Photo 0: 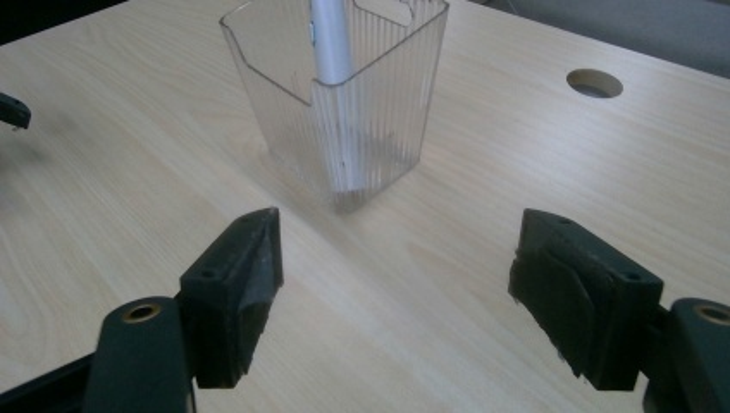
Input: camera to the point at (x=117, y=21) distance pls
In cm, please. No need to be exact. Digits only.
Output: 45
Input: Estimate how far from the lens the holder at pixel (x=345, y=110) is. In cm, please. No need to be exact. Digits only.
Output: 19
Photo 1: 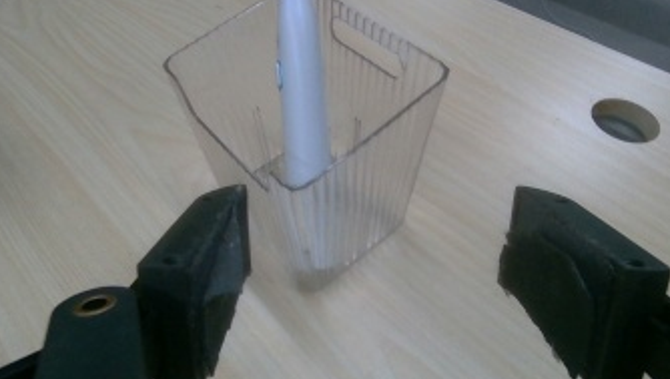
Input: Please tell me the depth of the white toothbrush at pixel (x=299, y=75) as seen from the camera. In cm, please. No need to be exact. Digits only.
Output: 21
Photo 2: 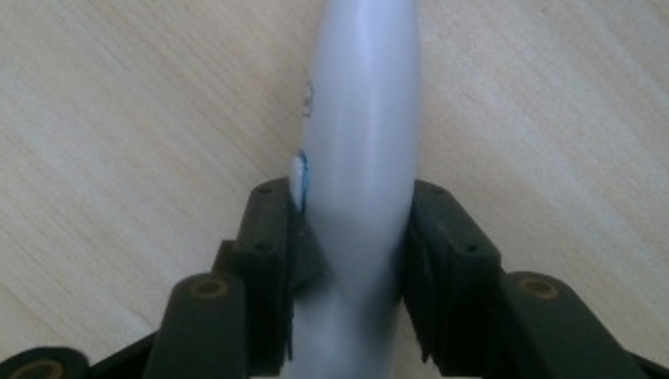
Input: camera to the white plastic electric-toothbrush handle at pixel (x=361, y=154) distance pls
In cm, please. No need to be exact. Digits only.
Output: 8
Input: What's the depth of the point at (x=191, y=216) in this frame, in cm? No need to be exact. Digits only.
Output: 12
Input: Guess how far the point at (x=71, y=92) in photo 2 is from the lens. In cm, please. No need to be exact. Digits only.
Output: 11
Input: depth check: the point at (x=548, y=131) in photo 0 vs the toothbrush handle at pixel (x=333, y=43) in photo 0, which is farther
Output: point at (x=548, y=131) in photo 0
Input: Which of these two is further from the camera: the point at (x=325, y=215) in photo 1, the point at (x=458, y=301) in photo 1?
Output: point at (x=458, y=301) in photo 1
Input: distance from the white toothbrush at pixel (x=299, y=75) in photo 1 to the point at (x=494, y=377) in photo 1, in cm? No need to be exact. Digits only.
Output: 18
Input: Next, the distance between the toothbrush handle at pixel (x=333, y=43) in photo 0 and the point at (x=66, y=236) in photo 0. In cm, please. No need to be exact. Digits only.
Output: 22
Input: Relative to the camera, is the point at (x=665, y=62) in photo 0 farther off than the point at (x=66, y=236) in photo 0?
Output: Yes
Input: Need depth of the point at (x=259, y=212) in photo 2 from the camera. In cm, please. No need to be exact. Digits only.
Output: 8
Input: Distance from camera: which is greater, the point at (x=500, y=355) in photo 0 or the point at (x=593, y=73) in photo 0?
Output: point at (x=593, y=73) in photo 0
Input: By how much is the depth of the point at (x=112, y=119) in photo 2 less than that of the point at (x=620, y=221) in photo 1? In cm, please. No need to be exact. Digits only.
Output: 17
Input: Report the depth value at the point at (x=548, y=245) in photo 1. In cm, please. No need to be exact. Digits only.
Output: 8
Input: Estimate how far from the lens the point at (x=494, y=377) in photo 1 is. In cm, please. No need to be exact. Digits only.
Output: 22
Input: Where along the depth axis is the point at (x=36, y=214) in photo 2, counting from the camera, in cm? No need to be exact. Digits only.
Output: 12
